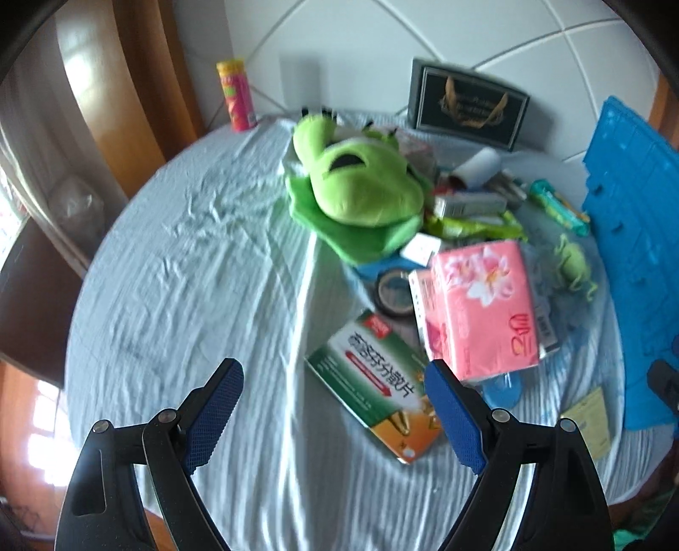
The range from the camera to the point at [455, 401] is 77 mm.
With the pink tissue pack near [482, 305] set to zero depth, the green plush frog near [361, 182] sits at 52 mm.
From the viewpoint of this photo, the pale blue cloth near [191, 271] is 323 mm away.
From the look of it, the point at [348, 308] is 285 mm from the camera.
The distance between the lens and the point at [258, 315] is 286 mm.
With the point at [223, 485] set to zero depth, the point at [227, 145] sits at 327 mm.
